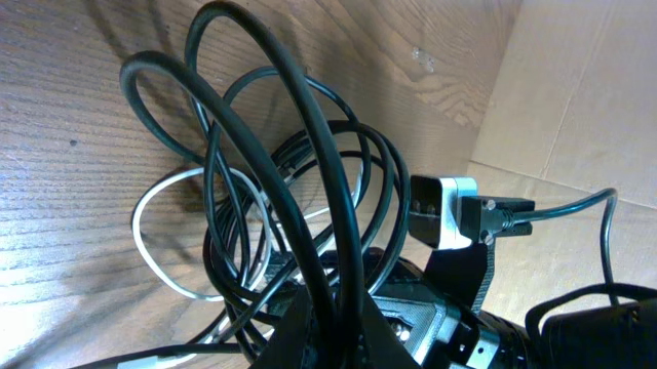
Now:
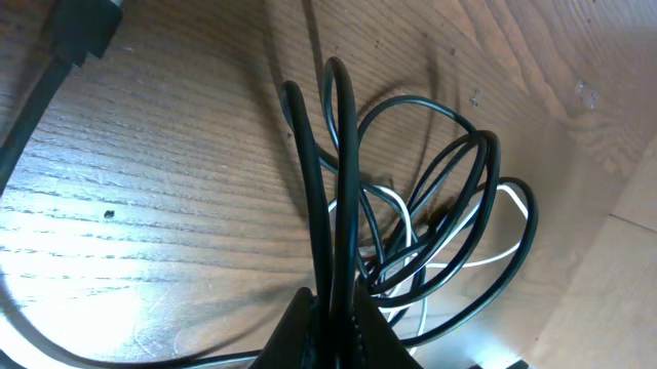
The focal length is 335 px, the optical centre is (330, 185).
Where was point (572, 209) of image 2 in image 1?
[434, 161]
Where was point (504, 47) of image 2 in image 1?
[328, 22]
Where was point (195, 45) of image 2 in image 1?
out of view
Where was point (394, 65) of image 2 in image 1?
[201, 50]
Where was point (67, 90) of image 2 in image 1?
out of view
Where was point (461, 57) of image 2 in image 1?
[281, 36]
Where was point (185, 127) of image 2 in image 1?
out of view
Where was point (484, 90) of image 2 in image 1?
[316, 66]
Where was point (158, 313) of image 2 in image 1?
out of view
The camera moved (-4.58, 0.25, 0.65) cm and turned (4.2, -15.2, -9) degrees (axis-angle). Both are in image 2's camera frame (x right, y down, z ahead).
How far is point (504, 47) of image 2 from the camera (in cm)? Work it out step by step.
Match in image 1: (328, 22)
Lens distortion: small
Corrected for the turn = (328, 22) rotated by (-4.2, 15.2, 9) degrees = (442, 54)
Disparity in x = 442 − 504 = -62 px
Pixels from centre = 442 − 330 = 112 px
Depth = (focal length × move right − pixels from centre × move ahead) ÷ disparity = (335 × (-4.58) − 112 × 0.65) ÷ (-62) = (-1534.3 − 72.8) ÷ (-62) = -1607.1 ÷ (-62) = 25.9 cm
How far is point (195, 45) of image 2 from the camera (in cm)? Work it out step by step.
Match in image 1: out of view, so can't triangulate
Depth ≈ 12.7 cm
